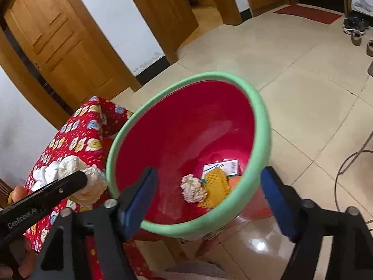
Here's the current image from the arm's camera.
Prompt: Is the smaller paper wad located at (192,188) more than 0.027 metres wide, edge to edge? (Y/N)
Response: Y

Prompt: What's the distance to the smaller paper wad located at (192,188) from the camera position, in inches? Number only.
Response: 14.9

